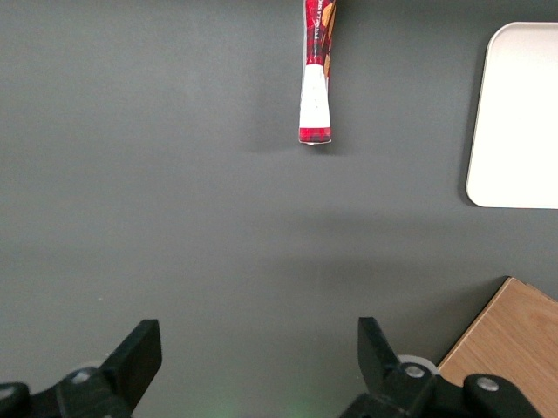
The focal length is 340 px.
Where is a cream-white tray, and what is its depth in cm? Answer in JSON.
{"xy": [520, 113], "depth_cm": 50.4}
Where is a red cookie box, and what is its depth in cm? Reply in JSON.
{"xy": [316, 79], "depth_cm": 40.0}
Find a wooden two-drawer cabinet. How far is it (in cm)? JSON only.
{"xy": [511, 340], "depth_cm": 50.5}
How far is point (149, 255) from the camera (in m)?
0.569
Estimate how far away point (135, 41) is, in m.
0.490
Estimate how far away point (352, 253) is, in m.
0.563
